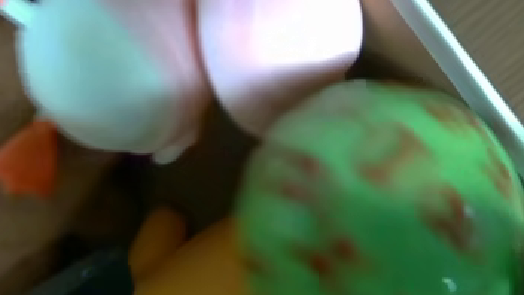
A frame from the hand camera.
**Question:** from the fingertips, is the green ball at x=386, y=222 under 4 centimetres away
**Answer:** yes

